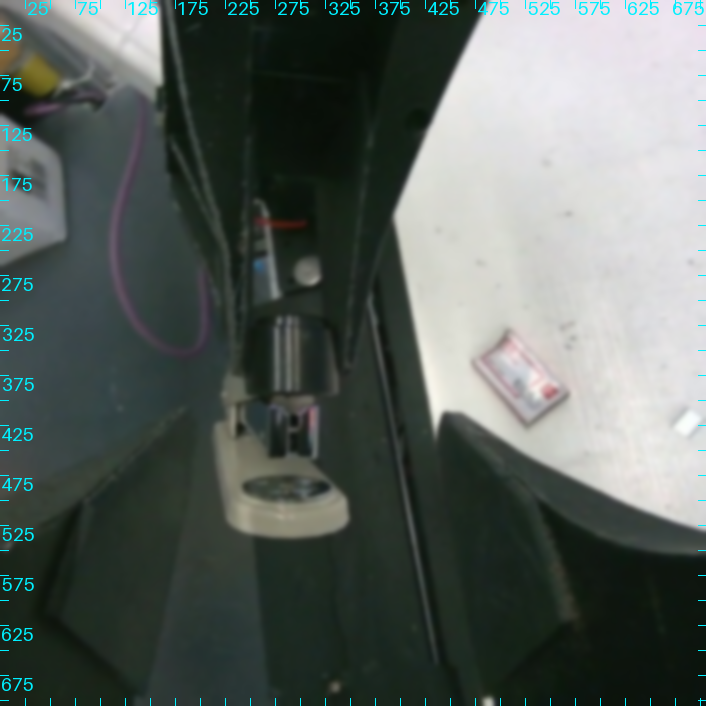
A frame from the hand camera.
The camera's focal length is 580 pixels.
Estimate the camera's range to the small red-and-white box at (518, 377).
Approx. 43.9 centimetres.

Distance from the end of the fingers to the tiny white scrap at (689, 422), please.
Approx. 35.9 centimetres.

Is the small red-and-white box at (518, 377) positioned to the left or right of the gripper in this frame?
Right.

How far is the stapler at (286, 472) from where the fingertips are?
Approx. 4.0 centimetres.

